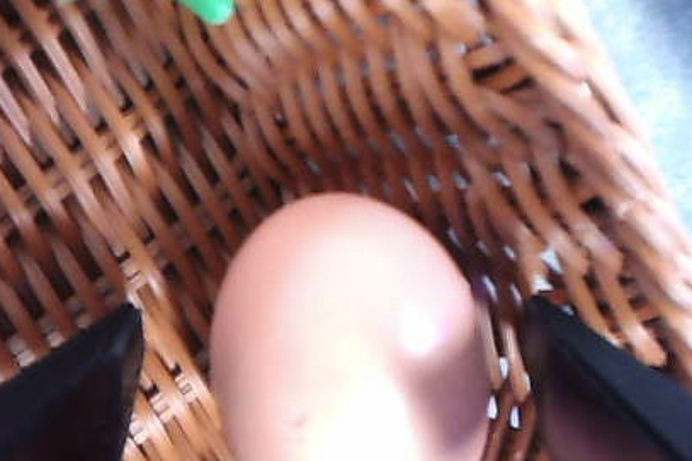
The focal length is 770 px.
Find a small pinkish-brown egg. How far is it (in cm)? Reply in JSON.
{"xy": [349, 364], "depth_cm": 10.9}
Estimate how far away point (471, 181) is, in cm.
12.1
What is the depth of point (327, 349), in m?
0.110
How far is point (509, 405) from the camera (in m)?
0.138
